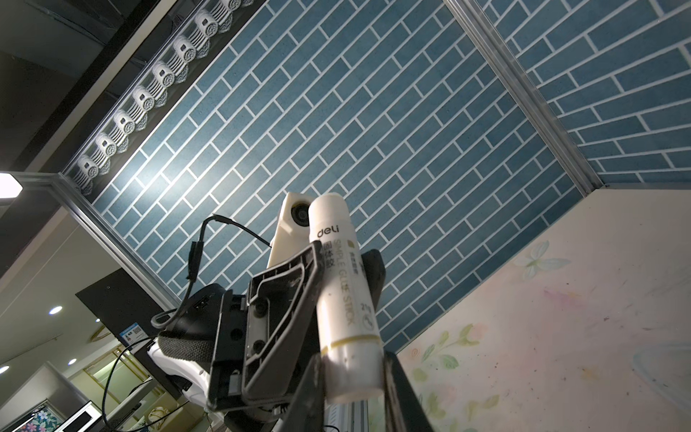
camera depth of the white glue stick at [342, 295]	0.102 metres
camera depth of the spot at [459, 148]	0.619 metres
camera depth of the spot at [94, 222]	0.662 metres
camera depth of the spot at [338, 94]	0.608 metres
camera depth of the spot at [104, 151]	0.645 metres
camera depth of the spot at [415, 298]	0.675 metres
